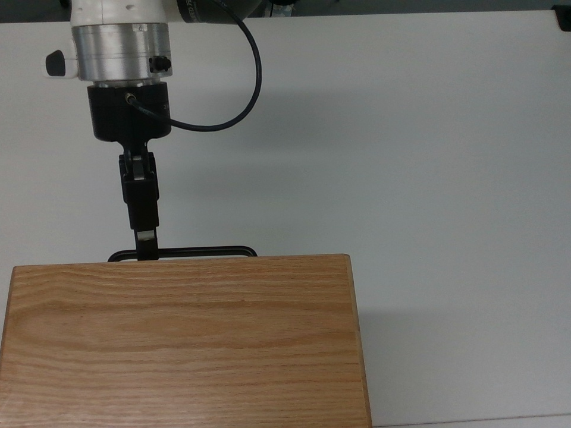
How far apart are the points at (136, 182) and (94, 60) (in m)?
0.113
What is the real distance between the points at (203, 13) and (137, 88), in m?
0.104
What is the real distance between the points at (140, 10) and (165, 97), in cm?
8.3
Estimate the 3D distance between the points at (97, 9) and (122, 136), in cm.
11.0
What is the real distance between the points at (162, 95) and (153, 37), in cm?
5.4
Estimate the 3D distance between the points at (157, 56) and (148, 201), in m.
0.133
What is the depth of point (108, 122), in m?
0.491
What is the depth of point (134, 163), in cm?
49.5
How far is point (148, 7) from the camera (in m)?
0.467
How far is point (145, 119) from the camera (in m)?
0.493
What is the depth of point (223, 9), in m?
0.538
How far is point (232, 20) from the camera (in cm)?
56.1
